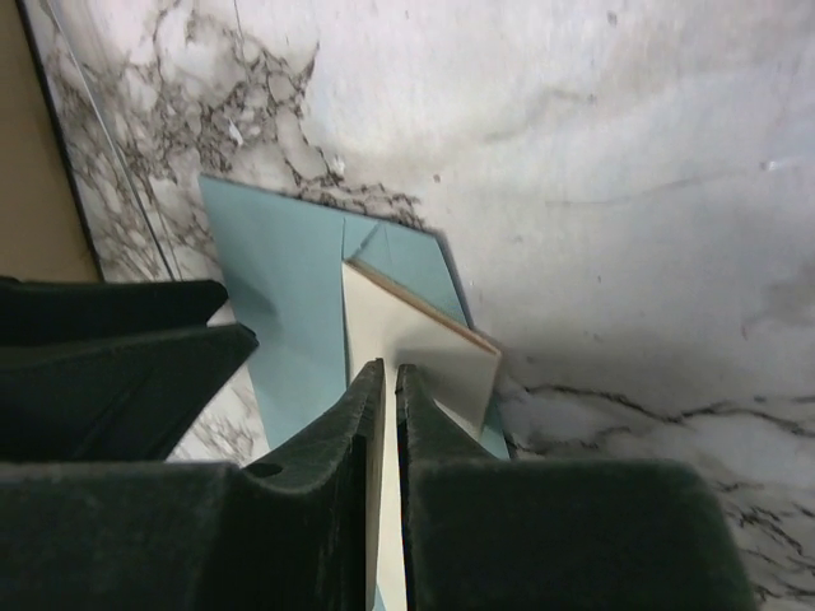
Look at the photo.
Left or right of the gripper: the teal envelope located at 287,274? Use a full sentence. In the photo, the teal envelope located at 287,274 is found to the left of the gripper.
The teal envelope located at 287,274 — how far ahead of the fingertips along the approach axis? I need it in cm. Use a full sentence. Projected onto the approach axis, the distance from the fingertips to the teal envelope located at 287,274 comes to 5 cm.
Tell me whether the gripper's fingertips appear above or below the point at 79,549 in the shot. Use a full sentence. The gripper's fingertips appear above the point at 79,549 in the shot.
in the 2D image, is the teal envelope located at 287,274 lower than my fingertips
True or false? False.
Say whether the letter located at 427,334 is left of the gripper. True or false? False.
